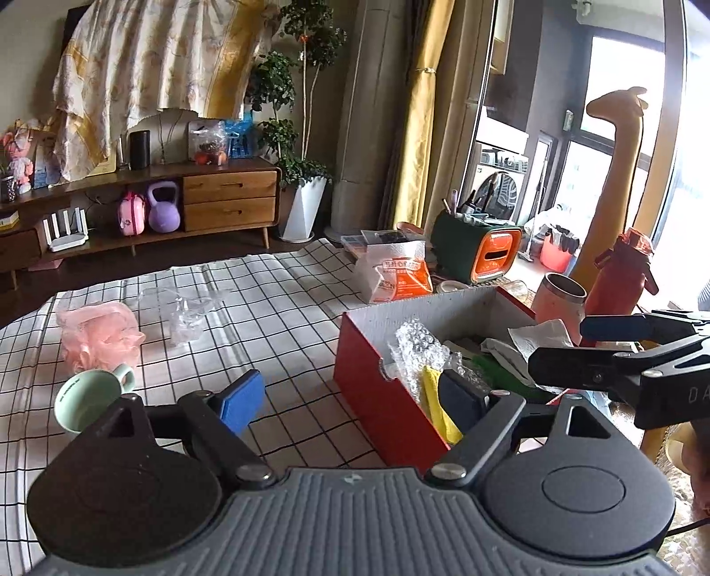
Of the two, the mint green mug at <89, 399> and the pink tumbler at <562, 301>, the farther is the pink tumbler.
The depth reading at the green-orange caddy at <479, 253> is 638 millimetres.
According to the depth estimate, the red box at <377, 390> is 317 millimetres from the camera.
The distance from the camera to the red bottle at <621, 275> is 435 millimetres.
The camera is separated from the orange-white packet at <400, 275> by 558 millimetres.
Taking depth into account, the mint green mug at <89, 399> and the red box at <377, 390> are 314 millimetres apart.
